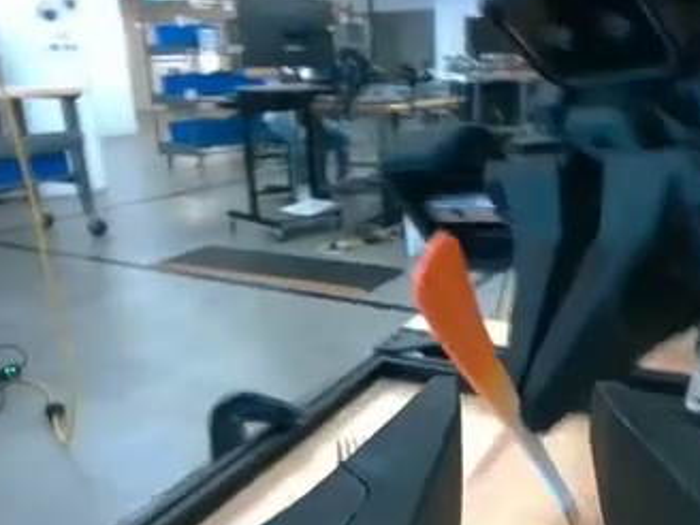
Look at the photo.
Is it the case that the spot at (73,321) lies farther from the camera than the spot at (511,188)? yes
Is it the case that the spot at (244,278) lies farther from the camera than the spot at (133,385)? yes
Is it the case that the spot at (118,156) lies farther from the camera than the spot at (688,284)? yes
Compute the depth of the spot at (62,208) in camera coordinates. I need it in m. Digits only. 5.47
How distant is the spot at (62,208) from the spot at (118,156), in m? Digits only. 0.74
